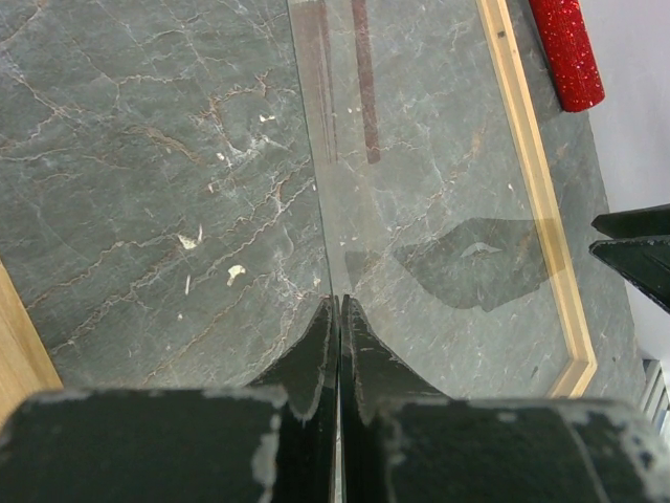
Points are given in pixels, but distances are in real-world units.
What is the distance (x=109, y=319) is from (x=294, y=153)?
116mm

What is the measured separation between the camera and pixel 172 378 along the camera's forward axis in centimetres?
18.0

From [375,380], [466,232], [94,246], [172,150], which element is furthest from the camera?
[466,232]

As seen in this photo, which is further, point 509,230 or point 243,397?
point 509,230

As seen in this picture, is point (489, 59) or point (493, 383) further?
point (489, 59)

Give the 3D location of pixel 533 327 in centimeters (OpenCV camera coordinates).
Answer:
(17.0, 6.5, 38.3)

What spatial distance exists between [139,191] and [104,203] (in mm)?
14

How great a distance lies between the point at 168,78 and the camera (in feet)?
0.625

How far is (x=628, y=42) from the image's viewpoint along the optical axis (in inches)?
20.06

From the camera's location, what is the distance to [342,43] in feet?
0.856

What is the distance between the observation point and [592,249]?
35.4cm

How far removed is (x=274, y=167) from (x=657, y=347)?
2.128 ft

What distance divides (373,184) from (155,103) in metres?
0.127

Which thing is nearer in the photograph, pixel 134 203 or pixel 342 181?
pixel 134 203

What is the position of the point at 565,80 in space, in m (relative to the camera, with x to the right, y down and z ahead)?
(0.230, -0.170, 0.443)

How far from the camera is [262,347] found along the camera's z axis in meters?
0.208

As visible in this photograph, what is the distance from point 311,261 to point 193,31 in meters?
0.117

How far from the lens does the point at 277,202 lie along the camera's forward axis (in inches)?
8.71

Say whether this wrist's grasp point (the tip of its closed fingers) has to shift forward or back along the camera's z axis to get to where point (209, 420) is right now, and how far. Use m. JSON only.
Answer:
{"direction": "back", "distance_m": 0.117}

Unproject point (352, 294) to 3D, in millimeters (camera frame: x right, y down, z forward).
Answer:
(10, 24, 248)

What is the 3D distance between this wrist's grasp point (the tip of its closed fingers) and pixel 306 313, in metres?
0.080

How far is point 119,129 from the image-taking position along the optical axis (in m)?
0.176

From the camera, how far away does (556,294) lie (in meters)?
0.416

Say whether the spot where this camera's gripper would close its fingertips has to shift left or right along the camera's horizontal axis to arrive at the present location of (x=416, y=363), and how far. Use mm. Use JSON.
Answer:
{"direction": "right", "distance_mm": 48}

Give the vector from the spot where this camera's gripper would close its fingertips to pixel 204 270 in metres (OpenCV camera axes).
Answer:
(-0.057, -0.011, 0.044)

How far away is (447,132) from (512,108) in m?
0.107

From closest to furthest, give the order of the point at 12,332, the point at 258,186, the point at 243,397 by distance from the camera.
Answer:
the point at 243,397 < the point at 12,332 < the point at 258,186
